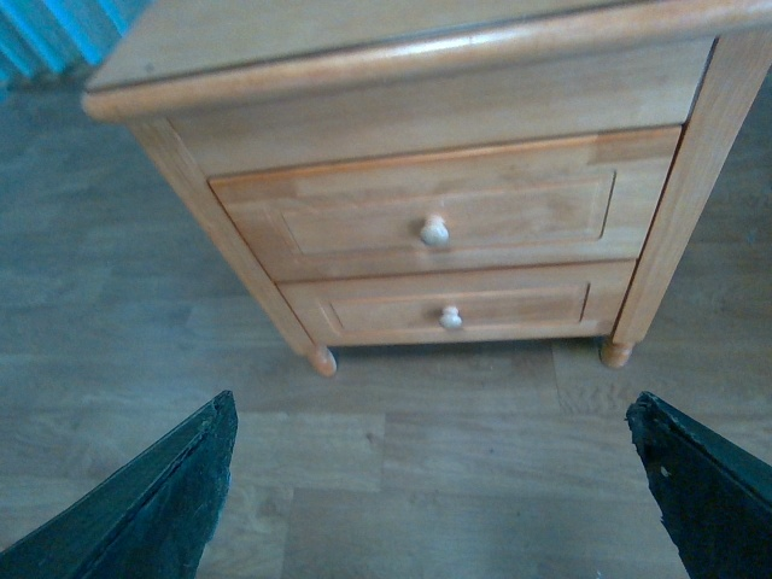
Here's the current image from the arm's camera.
The side offset from the fingertips to the top drawer seen at 625,89 works out to 14.9 cm to the right.
The depth of the top drawer seen at 625,89 is 31.5 cm.
From the fingertips, the distance to the round knob seen at 436,235 comes to 32.8 cm.
In the gripper frame, the vertical correction needed to align with the top drawer seen at 625,89 is 3.0 cm up.
